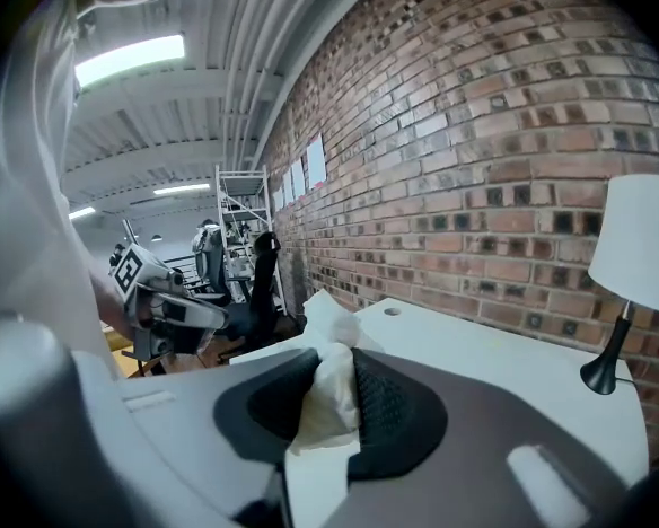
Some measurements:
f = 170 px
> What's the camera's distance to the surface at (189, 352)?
about 19.4 cm
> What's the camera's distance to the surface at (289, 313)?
about 216.8 cm
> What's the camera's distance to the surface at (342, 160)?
about 77.1 cm
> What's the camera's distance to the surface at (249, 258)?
about 210.1 cm
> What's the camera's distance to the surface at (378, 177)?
about 61.4 cm
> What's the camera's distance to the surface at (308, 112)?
about 94.6 cm
